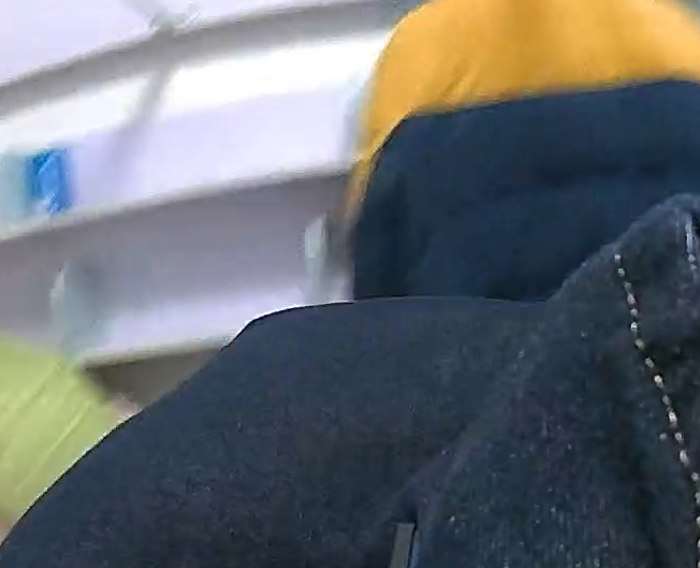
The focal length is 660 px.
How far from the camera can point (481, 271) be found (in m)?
0.785

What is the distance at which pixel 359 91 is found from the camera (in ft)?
3.594

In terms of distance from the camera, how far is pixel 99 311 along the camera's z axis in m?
1.136

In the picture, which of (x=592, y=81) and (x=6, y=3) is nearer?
(x=592, y=81)

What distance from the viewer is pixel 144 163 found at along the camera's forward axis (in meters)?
1.139

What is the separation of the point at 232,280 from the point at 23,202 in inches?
16.70

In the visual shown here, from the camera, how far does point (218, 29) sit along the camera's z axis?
1116mm

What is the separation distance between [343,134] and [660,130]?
53.1cm

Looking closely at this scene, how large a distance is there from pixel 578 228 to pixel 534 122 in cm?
14.0

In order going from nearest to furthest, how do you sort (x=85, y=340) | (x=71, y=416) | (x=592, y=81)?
(x=592, y=81) → (x=71, y=416) → (x=85, y=340)

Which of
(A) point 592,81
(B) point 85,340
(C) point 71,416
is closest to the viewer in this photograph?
(A) point 592,81

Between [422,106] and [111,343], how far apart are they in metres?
0.683

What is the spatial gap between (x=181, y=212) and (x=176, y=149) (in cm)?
11.5

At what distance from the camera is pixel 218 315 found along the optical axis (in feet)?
3.713

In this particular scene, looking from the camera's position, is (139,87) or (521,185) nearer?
(521,185)

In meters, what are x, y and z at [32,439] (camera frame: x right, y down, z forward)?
(-0.447, 0.196, 0.833)

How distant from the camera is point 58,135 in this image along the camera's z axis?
45.49 inches

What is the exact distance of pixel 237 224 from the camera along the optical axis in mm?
1110

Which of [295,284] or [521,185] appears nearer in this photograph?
[521,185]

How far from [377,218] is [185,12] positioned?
60.6 cm

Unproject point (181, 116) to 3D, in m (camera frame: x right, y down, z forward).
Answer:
(-0.301, -0.299, 1.131)

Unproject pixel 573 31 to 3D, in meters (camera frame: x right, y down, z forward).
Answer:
(0.268, -0.328, 0.769)

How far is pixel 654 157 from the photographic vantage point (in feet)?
2.444
